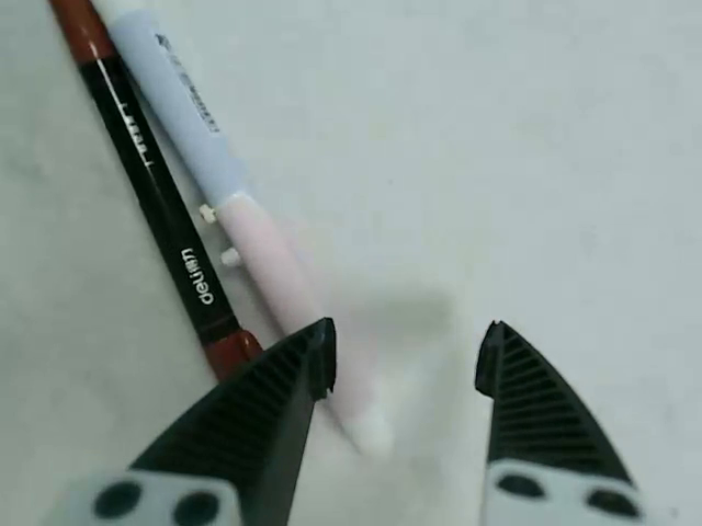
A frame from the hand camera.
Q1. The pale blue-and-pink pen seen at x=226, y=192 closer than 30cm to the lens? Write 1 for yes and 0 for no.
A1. 1

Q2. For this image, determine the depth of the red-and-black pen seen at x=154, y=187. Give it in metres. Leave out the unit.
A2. 0.145

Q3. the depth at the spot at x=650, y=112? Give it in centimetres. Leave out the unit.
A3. 15.0

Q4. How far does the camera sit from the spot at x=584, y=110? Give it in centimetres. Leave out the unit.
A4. 14.9

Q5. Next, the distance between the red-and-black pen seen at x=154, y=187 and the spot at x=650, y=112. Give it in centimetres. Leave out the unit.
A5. 15.0

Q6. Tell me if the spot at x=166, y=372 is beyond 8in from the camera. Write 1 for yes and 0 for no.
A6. 0

